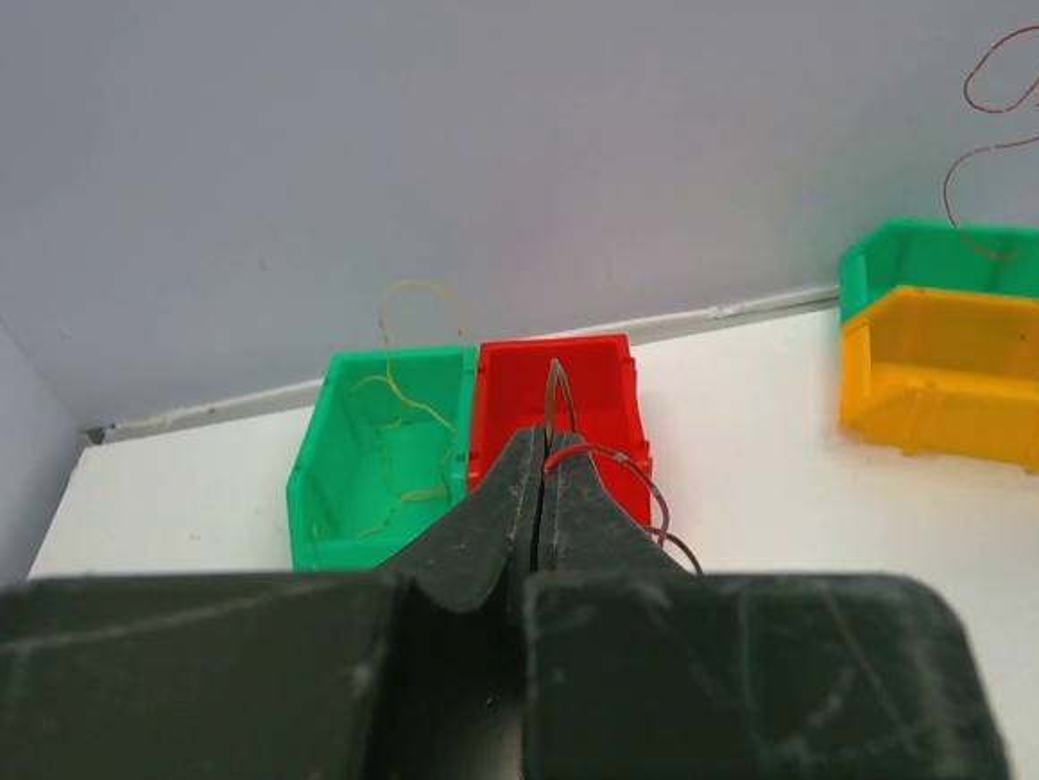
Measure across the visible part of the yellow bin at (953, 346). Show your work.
Actual size ≈ 13.3 cm
Edge pixels: (974, 456), (989, 295)
Apparent size = √((989 - 974)² + (456 - 295)²) = 162 px
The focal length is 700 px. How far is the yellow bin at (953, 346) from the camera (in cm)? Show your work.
Depth = focal length × actual size / apparent size = 700 × 13.3 / 162 = 57.5 cm
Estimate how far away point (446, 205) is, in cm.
59.6
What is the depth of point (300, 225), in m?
0.579
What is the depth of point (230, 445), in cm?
60.9
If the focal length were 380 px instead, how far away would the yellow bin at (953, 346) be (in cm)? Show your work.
Depth = focal length × actual size / apparent size = 380 × 13.3 / 162 = 31.2 cm
